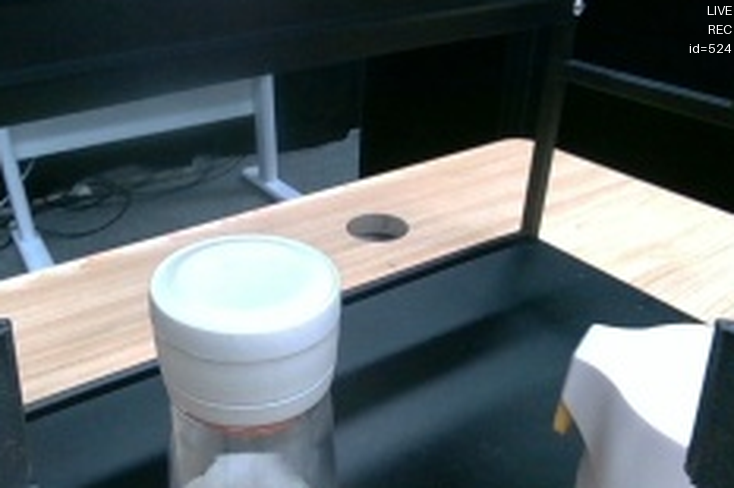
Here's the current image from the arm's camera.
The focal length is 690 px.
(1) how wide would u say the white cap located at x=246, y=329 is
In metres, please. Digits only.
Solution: 0.051
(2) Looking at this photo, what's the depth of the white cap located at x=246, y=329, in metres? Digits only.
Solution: 0.183
